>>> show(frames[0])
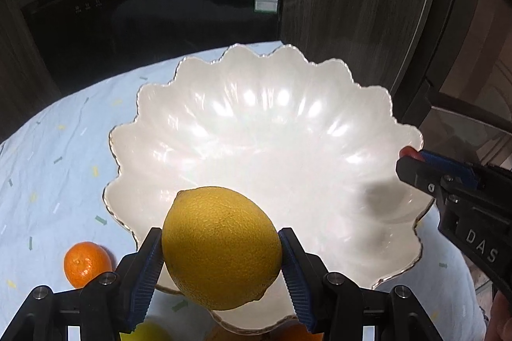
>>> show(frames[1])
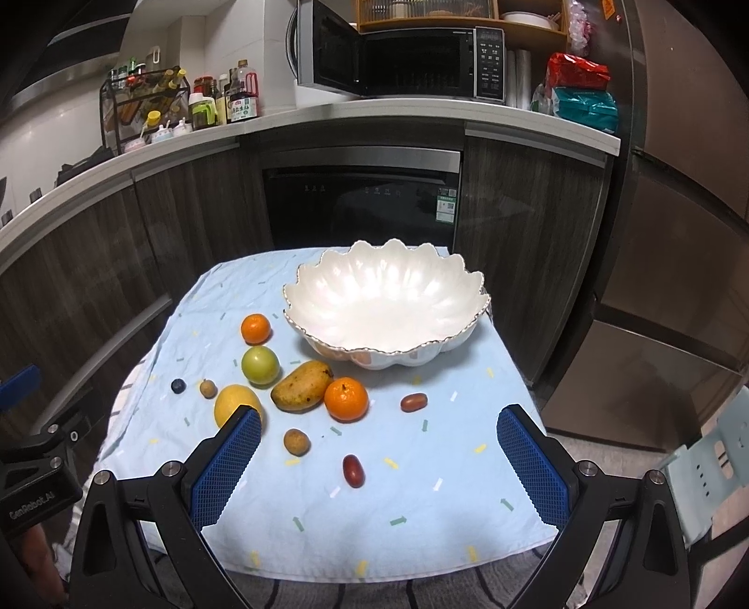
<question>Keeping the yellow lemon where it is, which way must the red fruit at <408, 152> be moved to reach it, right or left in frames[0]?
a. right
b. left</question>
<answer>b</answer>
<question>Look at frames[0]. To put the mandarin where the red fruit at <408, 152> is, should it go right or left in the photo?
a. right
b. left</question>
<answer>a</answer>
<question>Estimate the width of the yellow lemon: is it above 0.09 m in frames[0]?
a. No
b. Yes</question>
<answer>a</answer>
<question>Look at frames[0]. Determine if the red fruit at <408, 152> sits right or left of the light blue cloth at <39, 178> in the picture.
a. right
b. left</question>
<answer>a</answer>
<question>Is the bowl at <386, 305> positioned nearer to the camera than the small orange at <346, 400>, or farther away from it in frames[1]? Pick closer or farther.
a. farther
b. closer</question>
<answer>a</answer>
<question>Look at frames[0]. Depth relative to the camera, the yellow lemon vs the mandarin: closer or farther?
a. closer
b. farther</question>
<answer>a</answer>
